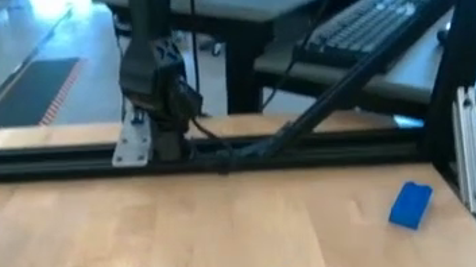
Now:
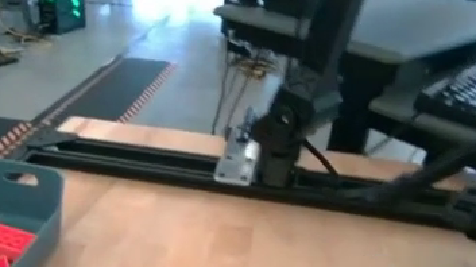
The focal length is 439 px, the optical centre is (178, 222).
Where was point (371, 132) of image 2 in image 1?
[264, 90]
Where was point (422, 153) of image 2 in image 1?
[311, 100]
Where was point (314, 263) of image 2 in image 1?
[217, 225]
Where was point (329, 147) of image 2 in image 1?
[229, 112]
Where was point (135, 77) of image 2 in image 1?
[47, 79]
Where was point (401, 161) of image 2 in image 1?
[292, 112]
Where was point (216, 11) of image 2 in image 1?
out of view
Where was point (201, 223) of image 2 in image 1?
[106, 210]
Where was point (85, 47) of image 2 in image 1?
out of view
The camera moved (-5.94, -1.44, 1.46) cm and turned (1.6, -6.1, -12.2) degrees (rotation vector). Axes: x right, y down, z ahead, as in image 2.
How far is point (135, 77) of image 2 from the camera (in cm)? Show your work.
Match in image 1: (47, 79)
Lens distortion: small
Without the rotation = (47, 79) rotated by (-1.6, 6.1, 12.2) degrees = (128, 77)
Shift in x = 128 − 135 = -7 px, too small to triangulate
Estimated depth ≈ 336.8 cm
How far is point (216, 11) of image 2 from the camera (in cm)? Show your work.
Match in image 1: out of view, so can't triangulate
Estimated depth ≈ 96.1 cm
